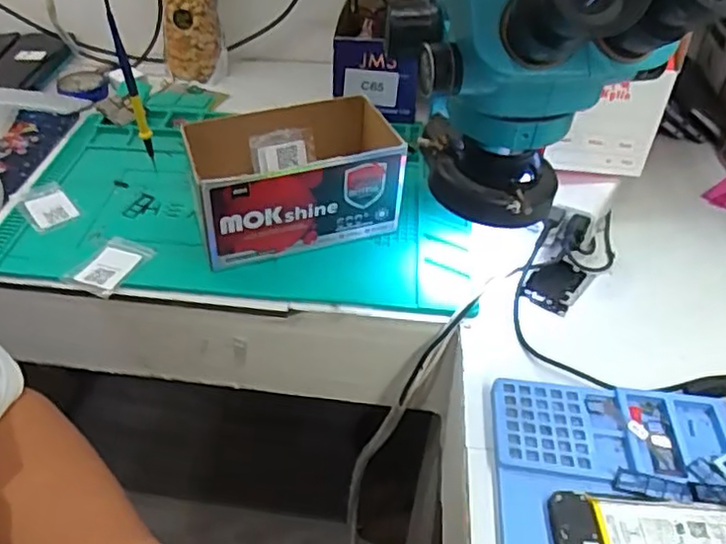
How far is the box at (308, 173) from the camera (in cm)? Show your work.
Edges: (196, 197), (407, 151)
Actual span: about 19.5 cm
Span in the image = sqrt((407 - 196)^2 + (197 - 151)^2) = 216 px
Focal length: about 640 px
Distance = focal length * actual span / span in the image = 640 * 19.5 / 216 = 57.8 cm
